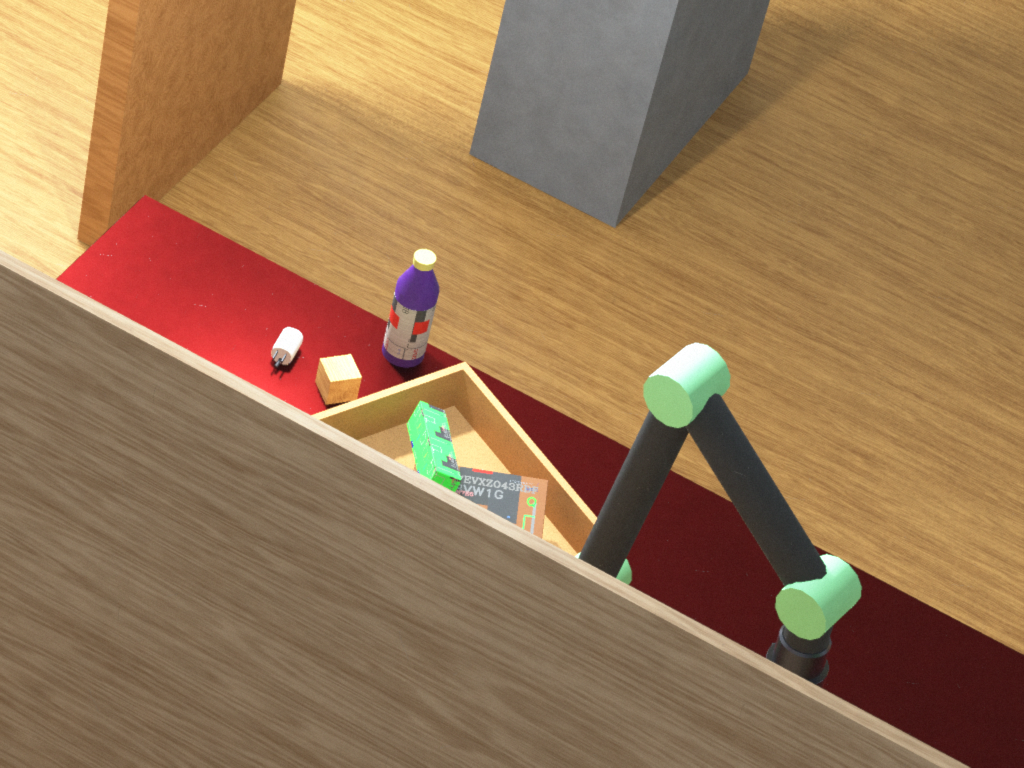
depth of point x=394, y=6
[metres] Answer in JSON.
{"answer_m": 6.56}

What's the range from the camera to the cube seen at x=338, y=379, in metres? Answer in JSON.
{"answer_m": 4.71}

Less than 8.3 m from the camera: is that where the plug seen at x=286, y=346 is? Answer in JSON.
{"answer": true}

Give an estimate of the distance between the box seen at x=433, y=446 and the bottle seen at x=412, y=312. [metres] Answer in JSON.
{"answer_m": 0.27}

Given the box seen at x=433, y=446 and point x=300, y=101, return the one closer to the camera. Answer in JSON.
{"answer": "box seen at x=433, y=446"}

